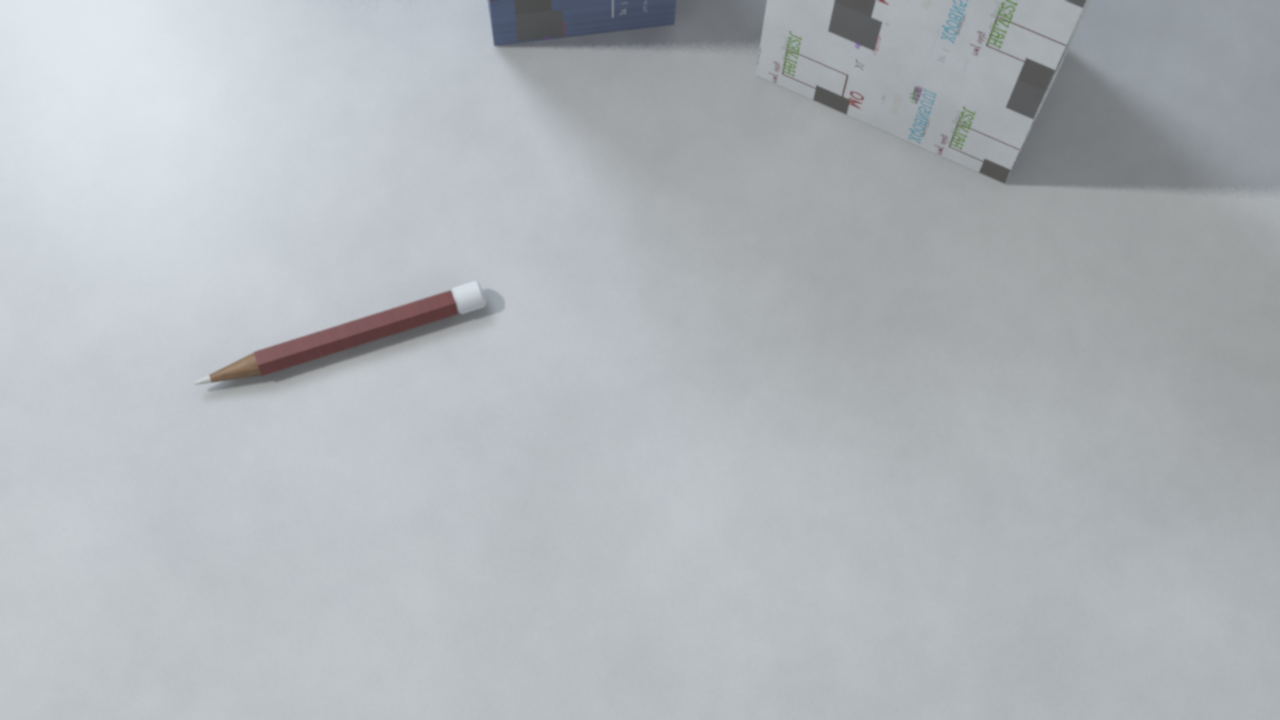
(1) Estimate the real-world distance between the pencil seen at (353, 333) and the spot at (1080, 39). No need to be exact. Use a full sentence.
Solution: The vector from the pencil seen at (353, 333) to the spot at (1080, 39) has a length of 0.29 metres.
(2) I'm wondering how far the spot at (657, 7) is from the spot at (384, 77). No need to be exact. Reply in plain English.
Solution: Straight-line distance, the spot at (384, 77) to the spot at (657, 7): 0.10 metres.
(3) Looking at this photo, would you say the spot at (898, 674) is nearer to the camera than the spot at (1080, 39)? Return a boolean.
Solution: True
